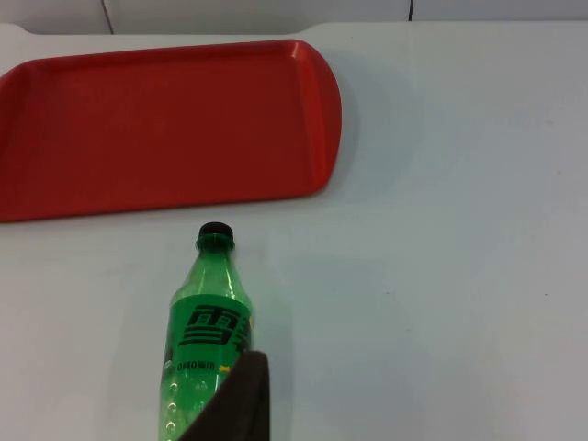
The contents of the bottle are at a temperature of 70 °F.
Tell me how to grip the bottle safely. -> Grip it firmly around the middle without squeezing hard enough to dent it.
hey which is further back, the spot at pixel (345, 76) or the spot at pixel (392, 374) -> The spot at pixel (345, 76)
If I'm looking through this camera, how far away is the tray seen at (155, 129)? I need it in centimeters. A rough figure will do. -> 60 cm
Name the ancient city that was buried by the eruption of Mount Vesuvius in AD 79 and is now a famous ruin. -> Pompeii was buried by that eruption.
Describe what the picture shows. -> A green bottle with a black cap is on a pale tabletop near a red tray.
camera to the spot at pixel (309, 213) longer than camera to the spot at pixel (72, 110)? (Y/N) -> N
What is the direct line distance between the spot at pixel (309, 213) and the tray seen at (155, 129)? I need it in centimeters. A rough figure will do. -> 20 cm
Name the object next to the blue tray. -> The tray is actually red, not blue, and a bottle is next to it.
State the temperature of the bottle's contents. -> 70 °F
